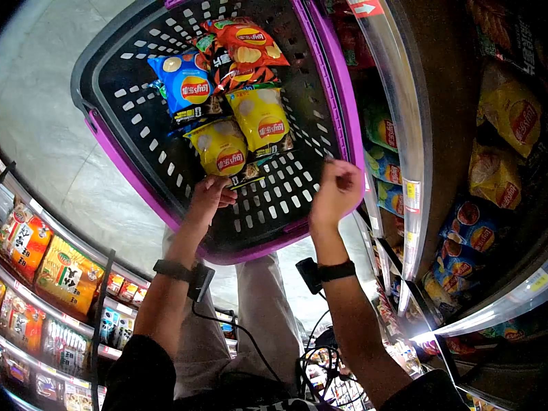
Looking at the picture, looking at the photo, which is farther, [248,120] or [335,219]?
[248,120]

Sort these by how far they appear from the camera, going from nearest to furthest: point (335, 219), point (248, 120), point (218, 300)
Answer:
point (335, 219)
point (248, 120)
point (218, 300)

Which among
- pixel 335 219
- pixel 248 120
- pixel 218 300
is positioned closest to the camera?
pixel 335 219

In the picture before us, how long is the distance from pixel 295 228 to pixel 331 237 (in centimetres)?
19.3

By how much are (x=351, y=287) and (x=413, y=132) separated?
0.257 meters

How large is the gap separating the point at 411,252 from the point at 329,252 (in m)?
0.378

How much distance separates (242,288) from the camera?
0.552 m

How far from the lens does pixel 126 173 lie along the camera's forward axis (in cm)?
29.9

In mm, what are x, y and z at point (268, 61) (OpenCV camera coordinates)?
(-8, -299, 361)

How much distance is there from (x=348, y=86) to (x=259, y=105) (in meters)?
0.288

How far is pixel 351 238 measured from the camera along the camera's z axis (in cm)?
149.7

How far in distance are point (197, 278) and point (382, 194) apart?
55.7 centimetres

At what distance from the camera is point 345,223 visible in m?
1.331

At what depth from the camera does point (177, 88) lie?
0.377 meters

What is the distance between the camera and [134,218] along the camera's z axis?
92.8 cm

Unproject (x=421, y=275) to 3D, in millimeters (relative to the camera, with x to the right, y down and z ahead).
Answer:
(592, 276, 657)

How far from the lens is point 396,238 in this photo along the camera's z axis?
0.829 metres

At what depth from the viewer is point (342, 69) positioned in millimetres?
282

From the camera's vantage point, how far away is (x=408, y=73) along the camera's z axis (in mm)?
175

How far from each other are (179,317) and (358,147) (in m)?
0.470

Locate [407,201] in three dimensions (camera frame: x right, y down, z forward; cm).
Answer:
(27.3, -0.9, 36.8)

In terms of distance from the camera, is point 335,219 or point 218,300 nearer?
point 335,219
